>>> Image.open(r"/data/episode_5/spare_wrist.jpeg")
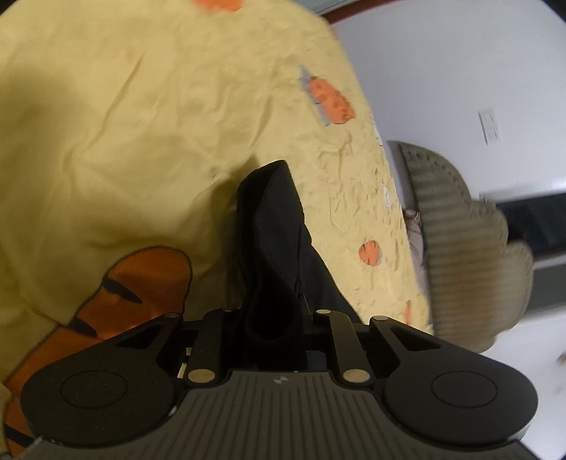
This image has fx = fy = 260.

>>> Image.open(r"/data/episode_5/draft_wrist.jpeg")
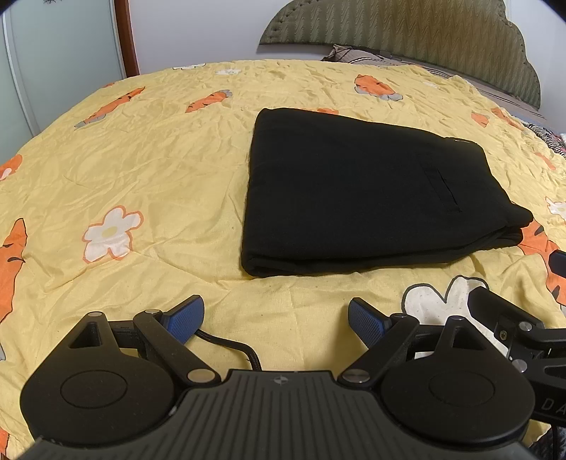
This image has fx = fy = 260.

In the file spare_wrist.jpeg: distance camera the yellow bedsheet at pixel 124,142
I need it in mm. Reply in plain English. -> Estimated at 116 millimetres.
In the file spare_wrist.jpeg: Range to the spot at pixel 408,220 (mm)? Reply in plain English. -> It's roughly 1253 millimetres from the lens.
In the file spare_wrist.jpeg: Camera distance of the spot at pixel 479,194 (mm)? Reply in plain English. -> Maybe 1134 millimetres.
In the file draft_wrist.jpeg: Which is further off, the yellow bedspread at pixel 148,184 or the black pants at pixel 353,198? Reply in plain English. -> The yellow bedspread is further away.
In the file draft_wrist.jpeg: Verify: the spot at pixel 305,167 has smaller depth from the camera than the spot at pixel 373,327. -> no
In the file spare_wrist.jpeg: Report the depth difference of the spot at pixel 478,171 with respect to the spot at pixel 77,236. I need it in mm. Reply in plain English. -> About 984 millimetres further away.
